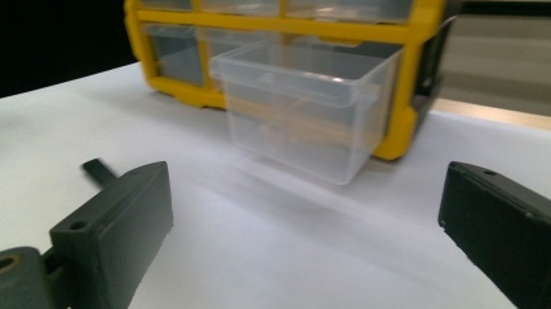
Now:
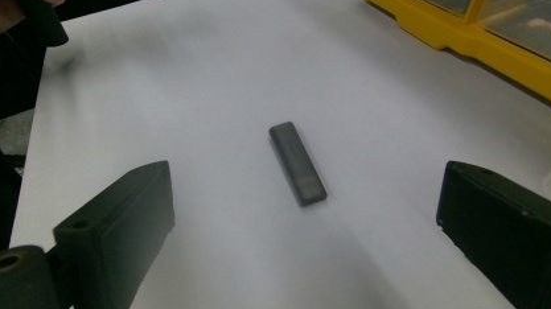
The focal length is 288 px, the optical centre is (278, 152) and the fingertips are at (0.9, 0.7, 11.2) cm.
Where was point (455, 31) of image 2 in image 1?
[203, 95]
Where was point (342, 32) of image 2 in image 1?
[140, 110]
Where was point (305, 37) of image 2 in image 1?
[111, 116]
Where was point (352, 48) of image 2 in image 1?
[147, 117]
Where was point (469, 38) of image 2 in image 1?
[211, 97]
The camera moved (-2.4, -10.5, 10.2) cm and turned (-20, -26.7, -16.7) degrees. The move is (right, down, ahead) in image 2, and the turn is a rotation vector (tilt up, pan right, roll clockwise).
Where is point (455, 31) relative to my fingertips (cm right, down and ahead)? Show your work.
In image 1: (203, 95)
Lens distortion: small
Without the rotation = (203, 95) rotated by (20, 26.7, 16.7) degrees = (378, -25)
Parallax in x = 378 - 455 = -77 px
Pixels from centre = 378 - 278 = 100 px
Depth = (focal length · move right - pixels from centre · move ahead) / parallax = (288 · (-2.4) - 100 · 10.2) / (-77) = (-691.2 - 1020) / (-77) = -1711.2 / (-77) = 22.2 cm
Right of the camera ≈ 13.8 cm
Down from the camera ≈ -9.5 cm
From the fingertips = (right, down, depth) - fingertips = (13.8, -9.5, 22.2) - (0.9, 0.7, 11.2) = (12.9, -10.2, 11.0) cm
Is that point where the fingertips would close? no
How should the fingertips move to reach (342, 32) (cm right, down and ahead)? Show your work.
In image 1: (140, 110)
Lens distortion: small
Without the rotation = (140, 110) rotated by (20, 26.7, 16.7) degrees = (308, -15)
Parallax in y = -15 - 32 = -47 px
Pixels from centre = -15 - 152 = -167 px
Depth = (focal length · move down - pixels from centre · move ahead) / parallax = (288 · (-10.5) - (-167) · 10.2) / (-47) = (-3024 - (-1703.4)) / (-47) = -1320.6 / (-47) = 28.1 cm
Right of the camera = (x - centre x) · depth / focal length = (342 - 278) · 28.1 / 288 = 6.2 cm
Down from the camera = (y - centre y) · depth / focal length = (32 - 152) · 28.1 / 288 = -11.7 cm
From the fingertips = (right, down, depth) - fingertips = (6.2, -11.7, 28.1) - (0.9, 0.7, 11.2) = (5.3, -12.4, 16.9) cm
Is that point where the fingertips would close? no
